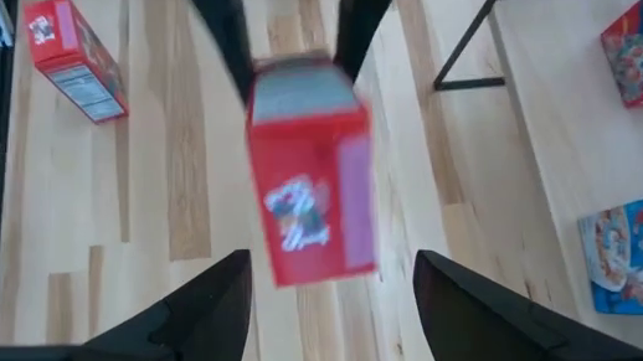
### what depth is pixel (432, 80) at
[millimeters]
That's 524 millimeters.

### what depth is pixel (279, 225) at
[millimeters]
That's 130 millimeters.

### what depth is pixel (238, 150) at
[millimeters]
That's 474 millimeters.

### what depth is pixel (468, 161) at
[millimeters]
That's 493 millimeters.

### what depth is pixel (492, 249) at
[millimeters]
That's 461 millimeters.

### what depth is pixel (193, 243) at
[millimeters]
That's 436 millimeters.

